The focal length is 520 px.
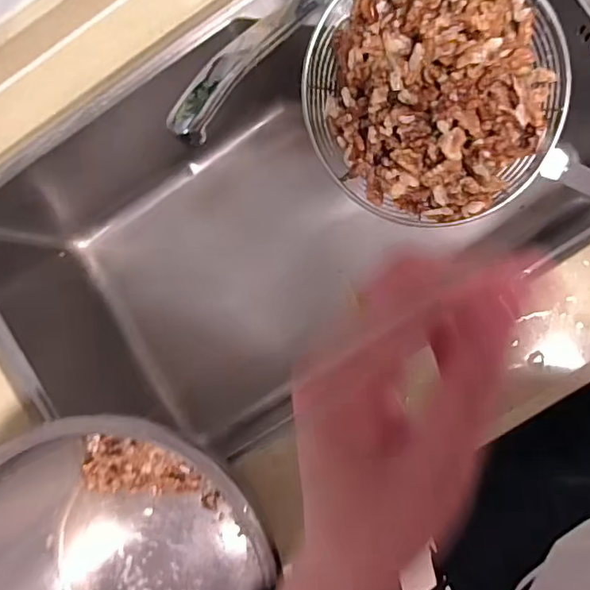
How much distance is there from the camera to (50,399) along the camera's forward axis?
62.0 cm

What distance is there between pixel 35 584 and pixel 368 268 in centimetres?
55.2

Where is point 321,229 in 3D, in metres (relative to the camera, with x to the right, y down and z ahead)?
(0.048, -0.102, 0.814)

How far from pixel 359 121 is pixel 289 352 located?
0.570 meters

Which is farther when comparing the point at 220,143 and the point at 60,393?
the point at 220,143

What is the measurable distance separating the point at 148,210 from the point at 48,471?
411 millimetres

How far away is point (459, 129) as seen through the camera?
0.283 m

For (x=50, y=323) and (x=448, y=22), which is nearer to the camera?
(x=448, y=22)

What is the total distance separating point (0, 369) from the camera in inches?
24.34

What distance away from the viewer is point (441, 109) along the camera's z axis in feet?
0.891

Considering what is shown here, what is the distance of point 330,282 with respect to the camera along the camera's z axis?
2.711 feet

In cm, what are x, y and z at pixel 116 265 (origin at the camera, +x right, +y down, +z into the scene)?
(-26.2, -4.5, 83.3)

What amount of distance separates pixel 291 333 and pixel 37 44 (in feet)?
1.614

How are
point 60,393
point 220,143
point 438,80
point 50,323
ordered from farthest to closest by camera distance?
point 220,143, point 50,323, point 60,393, point 438,80

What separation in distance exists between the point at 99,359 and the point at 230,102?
1.306 feet

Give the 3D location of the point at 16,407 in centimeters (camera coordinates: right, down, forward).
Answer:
(-29.3, 12.1, 60.8)

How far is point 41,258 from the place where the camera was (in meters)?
0.795

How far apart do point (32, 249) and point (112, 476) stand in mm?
382

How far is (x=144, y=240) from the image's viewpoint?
0.831m

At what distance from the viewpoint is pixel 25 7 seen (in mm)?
555

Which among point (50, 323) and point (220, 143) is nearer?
point (50, 323)

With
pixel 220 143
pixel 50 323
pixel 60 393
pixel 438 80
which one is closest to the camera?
pixel 438 80

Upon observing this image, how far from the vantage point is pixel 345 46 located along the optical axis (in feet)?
0.961
